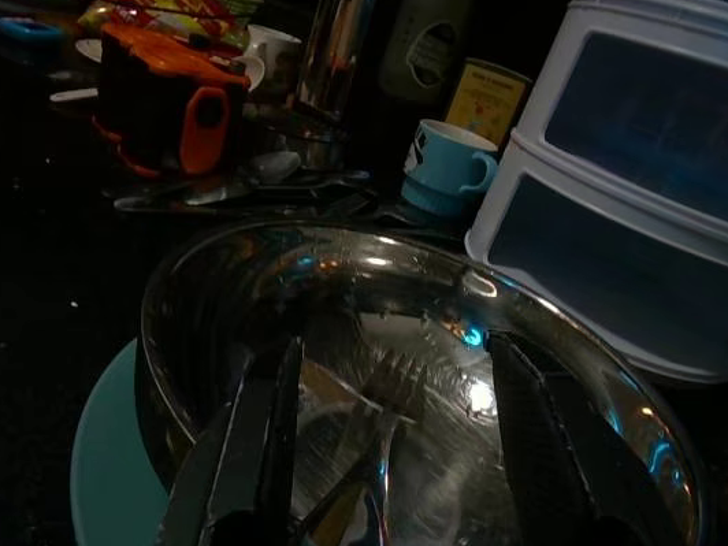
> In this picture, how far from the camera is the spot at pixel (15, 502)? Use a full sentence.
The distance between the lens and the spot at pixel (15, 502) is 16.9 centimetres.
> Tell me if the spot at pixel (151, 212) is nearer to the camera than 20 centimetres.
No.
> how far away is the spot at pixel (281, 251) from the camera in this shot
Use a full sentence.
The spot at pixel (281, 251) sits 20.7 centimetres from the camera.
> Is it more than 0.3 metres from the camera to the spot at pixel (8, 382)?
No.
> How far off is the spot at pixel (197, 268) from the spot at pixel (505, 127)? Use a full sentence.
Measured point to point, the spot at pixel (505, 127) and the spot at pixel (197, 268) are 49.9 centimetres apart.
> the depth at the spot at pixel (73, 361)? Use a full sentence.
The spot at pixel (73, 361) sits 22.9 centimetres from the camera.
